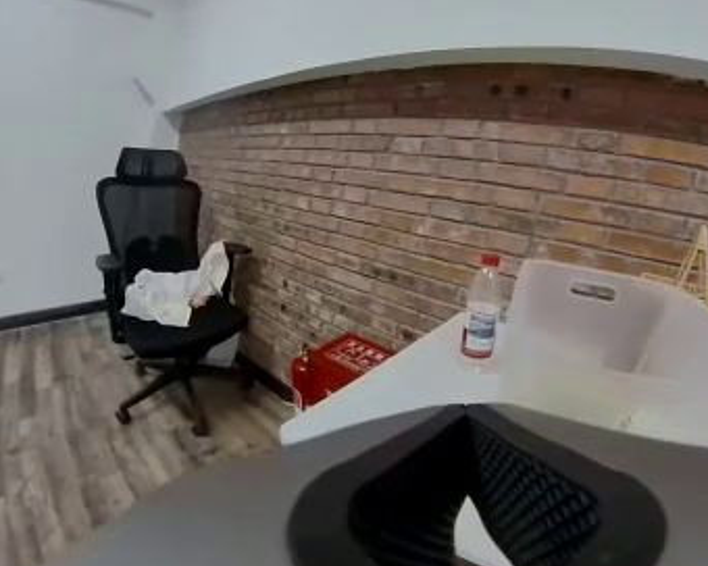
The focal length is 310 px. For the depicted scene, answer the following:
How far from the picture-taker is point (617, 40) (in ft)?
1.16

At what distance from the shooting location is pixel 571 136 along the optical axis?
0.56 m

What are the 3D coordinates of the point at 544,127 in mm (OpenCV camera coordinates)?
(440, -376, 599)

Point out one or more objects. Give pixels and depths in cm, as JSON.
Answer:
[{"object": "tub", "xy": [652, 348], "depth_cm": 35.1}]

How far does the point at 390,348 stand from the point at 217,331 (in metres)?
0.76

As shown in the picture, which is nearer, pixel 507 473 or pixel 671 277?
pixel 507 473

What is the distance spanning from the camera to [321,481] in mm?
70

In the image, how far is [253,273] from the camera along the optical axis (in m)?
1.56

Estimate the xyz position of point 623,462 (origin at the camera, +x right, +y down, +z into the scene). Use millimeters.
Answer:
(60, 46, 52)

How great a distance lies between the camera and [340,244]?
1.12 meters

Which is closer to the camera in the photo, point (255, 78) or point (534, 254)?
point (534, 254)

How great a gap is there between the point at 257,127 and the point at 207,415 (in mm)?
1332

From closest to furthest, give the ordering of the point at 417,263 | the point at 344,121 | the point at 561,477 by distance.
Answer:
the point at 561,477, the point at 417,263, the point at 344,121

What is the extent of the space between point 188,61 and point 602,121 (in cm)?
219.6

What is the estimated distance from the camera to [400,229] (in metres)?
0.94

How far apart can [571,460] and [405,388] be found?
0.47m

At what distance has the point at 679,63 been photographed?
29.5cm

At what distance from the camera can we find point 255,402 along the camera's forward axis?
1.55 m
